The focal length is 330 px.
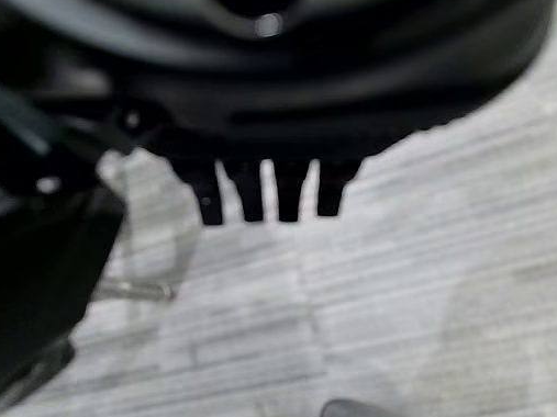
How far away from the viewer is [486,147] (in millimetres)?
547

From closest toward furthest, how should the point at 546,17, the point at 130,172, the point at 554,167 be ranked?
the point at 546,17 → the point at 554,167 → the point at 130,172

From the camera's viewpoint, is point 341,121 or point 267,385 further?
point 267,385

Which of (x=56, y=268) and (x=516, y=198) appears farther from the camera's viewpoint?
(x=516, y=198)

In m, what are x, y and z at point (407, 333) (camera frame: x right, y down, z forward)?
(0.213, 0.207, 0.532)

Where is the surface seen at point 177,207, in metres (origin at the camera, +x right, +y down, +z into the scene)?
(-0.226, 0.000, 0.746)

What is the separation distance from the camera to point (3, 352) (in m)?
0.066

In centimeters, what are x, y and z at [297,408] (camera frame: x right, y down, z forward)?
(3.3, 35.7, 57.1)

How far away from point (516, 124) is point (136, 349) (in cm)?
85.0

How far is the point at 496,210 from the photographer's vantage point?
1.721 feet

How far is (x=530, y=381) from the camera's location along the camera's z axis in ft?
1.548

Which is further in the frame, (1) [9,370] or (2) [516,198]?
(2) [516,198]

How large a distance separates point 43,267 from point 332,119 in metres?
0.060

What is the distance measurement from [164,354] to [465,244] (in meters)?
0.621

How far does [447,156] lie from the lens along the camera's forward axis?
564mm

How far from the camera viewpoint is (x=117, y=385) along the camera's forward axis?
2.375 feet

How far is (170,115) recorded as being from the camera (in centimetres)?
5.6

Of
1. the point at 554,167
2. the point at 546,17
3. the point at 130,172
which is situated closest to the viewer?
the point at 546,17

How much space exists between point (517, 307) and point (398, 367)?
0.674ft

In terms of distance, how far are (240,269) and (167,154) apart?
606 millimetres

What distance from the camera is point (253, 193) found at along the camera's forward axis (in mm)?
143

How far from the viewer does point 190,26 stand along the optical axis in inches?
1.80

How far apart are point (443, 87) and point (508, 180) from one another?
58.3cm
